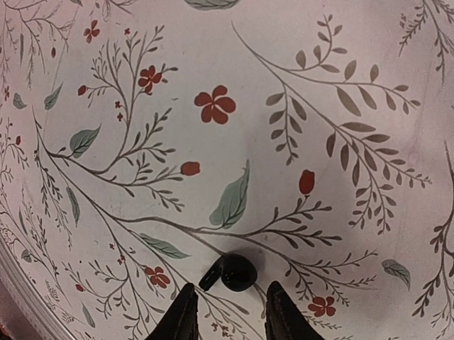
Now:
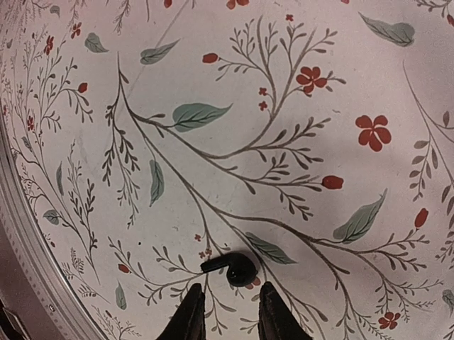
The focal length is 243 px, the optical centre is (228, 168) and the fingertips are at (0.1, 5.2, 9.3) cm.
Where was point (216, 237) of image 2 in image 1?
[122, 243]
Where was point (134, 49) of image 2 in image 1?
[40, 99]
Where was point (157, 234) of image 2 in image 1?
[88, 250]
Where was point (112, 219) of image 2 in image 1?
[59, 245]
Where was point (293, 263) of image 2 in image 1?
[187, 257]
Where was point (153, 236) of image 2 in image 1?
[86, 253]
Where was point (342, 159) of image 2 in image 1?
[192, 142]
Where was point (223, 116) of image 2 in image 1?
[98, 135]
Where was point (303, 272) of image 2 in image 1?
[199, 264]
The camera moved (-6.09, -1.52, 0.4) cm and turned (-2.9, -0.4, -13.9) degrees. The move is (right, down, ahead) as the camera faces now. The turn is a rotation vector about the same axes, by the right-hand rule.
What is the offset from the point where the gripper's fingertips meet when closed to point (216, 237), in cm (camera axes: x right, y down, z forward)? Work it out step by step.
In image 1: (122, 243)
Lens distortion: too large to triangulate
Depth by eye ~ 12.3 cm
Right of the camera = (x - centre x) * depth / focal length = (216 - 228) * 12.3 / 243 = -0.6 cm
Down from the camera = (y - centre y) * depth / focal length = (237 - 168) * 12.3 / 243 = 3.5 cm
Offset = (right, down, depth) - fingertips = (-0.6, 3.5, 12.3) - (0.1, 5.2, 9.3) = (-0.7, -1.7, 3.0) cm
Is that point where the fingertips would close? no
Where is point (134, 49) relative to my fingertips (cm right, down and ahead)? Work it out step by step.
In image 1: (40, 99)
Lens distortion: too large to triangulate
Depth by eye ~ 12.6 cm
Right of the camera ~ -5.6 cm
Down from the camera ~ -7.2 cm
Offset = (right, down, depth) - fingertips = (-5.6, -7.2, 12.6) - (0.1, 5.2, 9.3) = (-5.7, -12.4, 3.3) cm
Is that point where the fingertips would close? no
